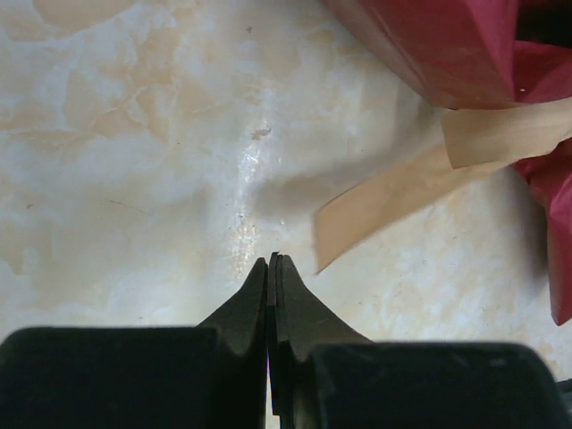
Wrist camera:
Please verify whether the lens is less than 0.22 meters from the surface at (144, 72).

Yes

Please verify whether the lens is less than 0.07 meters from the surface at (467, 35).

No

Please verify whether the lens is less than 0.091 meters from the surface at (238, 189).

No

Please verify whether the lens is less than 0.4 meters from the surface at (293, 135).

Yes

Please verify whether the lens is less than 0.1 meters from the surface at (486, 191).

No

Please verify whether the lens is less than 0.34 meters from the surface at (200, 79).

Yes

